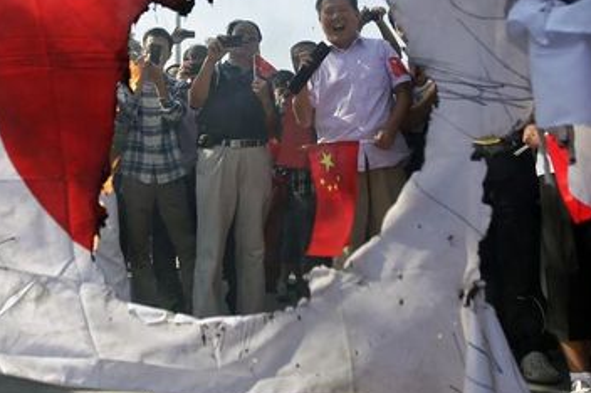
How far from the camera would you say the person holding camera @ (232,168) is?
4.847 metres.

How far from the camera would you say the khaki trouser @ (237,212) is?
4.843 metres.

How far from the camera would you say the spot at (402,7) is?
2.291 metres.

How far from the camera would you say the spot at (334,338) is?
2.315 metres.

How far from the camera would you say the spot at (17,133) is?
2.463 metres.

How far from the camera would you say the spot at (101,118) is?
2.457 metres.

